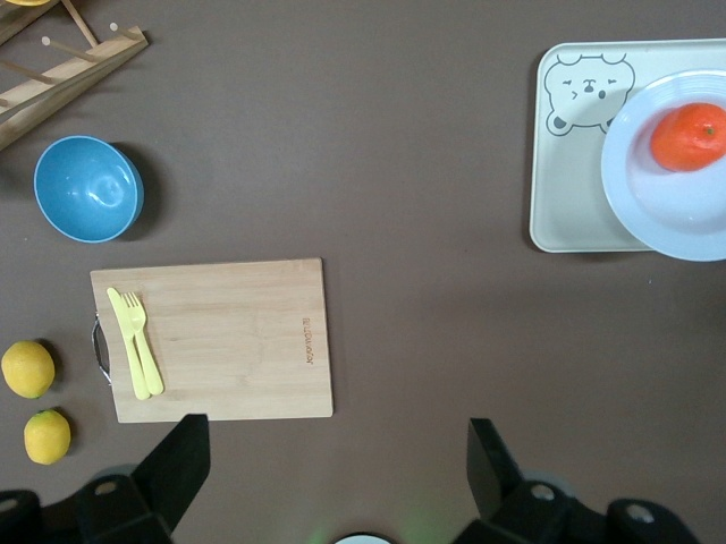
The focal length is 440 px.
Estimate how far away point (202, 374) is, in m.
0.649
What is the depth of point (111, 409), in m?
0.675
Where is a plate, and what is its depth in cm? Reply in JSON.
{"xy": [672, 210], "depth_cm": 59.0}
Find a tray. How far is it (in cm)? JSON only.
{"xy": [585, 79], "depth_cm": 56.3}
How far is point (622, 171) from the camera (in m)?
0.581
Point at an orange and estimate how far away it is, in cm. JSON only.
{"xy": [689, 136], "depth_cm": 51.7}
